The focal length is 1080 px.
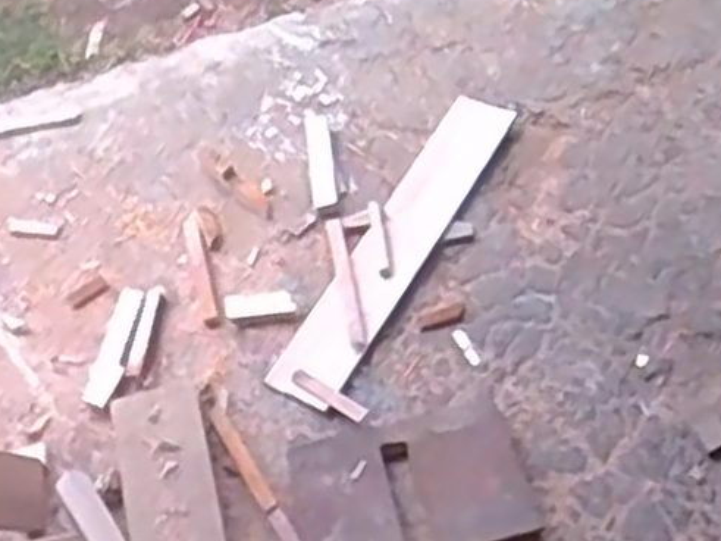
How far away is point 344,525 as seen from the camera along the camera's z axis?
1.442m

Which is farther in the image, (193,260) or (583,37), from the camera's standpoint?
(583,37)

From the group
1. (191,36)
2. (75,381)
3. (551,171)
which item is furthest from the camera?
(191,36)

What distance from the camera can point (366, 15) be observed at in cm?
195.0

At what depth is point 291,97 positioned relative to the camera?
72.22 inches

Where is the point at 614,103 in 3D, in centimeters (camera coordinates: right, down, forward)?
(42.9, -28.1, 181.9)

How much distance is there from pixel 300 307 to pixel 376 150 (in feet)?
1.005

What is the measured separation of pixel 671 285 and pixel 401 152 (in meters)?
0.478

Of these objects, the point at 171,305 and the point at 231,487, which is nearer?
the point at 231,487

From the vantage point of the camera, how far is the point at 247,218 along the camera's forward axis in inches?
67.22

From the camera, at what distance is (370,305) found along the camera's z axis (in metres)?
1.631

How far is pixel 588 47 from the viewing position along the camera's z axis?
6.112 feet

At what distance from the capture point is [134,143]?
5.905 ft

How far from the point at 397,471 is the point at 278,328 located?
0.290m

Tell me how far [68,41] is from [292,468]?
3.433 ft

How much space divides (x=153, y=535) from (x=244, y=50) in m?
0.905

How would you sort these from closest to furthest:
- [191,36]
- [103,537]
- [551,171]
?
[103,537], [551,171], [191,36]

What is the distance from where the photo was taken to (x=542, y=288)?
5.382 ft

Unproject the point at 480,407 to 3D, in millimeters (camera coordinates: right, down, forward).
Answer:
(173, 197, 1553)

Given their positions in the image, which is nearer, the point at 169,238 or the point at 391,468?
the point at 391,468

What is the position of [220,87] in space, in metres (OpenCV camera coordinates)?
(-0.237, -0.311, 1.846)

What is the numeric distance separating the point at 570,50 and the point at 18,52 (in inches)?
41.12

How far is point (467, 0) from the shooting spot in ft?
6.378
